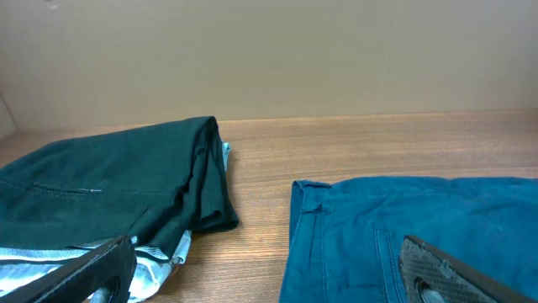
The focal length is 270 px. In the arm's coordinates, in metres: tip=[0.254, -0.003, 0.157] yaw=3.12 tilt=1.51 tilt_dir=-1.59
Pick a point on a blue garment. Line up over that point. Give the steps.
Blue garment: pixel (472, 215)
Going straight down, the gripper lands: below the image
Offset right in the image ~ 0.239 m
Offset up in the image ~ 0.178 m
Image right, in the arm's axes = (cos(yaw), sin(yaw)) = (cos(3.12), sin(3.12)) = (-1.000, 0.022)
Image up, in the arm's axes = (-sin(yaw), cos(yaw)) = (-0.022, -1.000)
Move = offset right * image right + offset up * image up = 0.239 * (-1.000, 0.022) + 0.178 * (-0.022, -1.000) = (-0.243, -0.173) m
Target = tip + move = (0.254, -0.003) + (-0.243, -0.173) = (0.011, -0.176) m
Length of the move = sqrt((-0.243)**2 + (-0.173)**2) = 0.298 m
Lined up already (within 0.02 m)? 0.298 >= 0.02, so no
